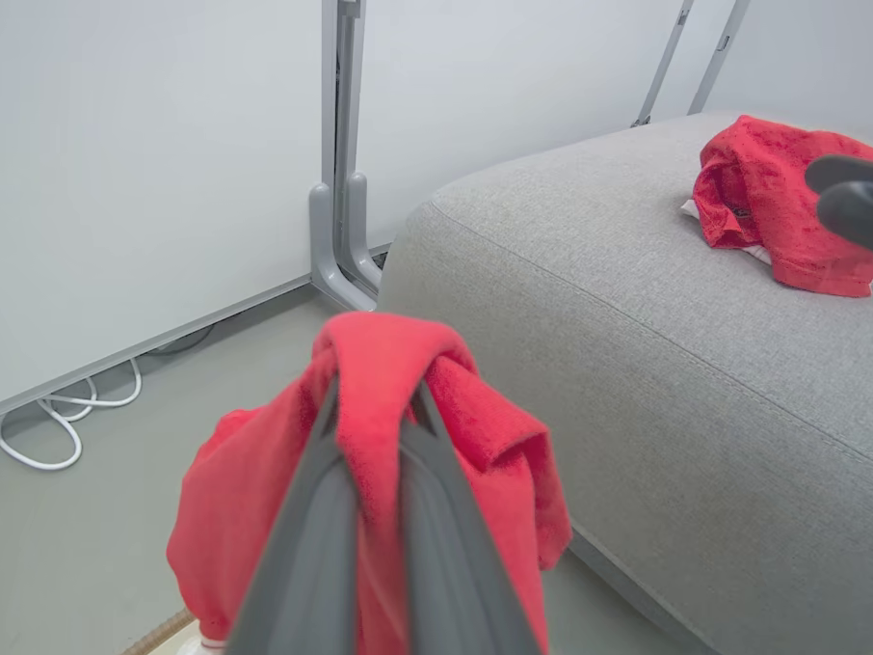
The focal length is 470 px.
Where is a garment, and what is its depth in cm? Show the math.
Pixel: (756, 201)
Endpoints: (773, 274), (809, 131)
Size in pixels = sqrt((809 - 773)^2 + (274 - 131)^2) = 147 px
True size ≈ 12.7 cm
Depth = focal length * true size / size in pixels = 470 * 12.7 / 147 = 40.6 cm
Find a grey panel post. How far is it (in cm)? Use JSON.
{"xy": [730, 30], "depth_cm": 115.1}
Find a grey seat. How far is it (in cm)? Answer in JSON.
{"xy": [773, 416], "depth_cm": 31.9}
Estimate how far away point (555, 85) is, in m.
1.028
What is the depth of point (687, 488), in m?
0.358
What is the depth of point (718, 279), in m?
0.389
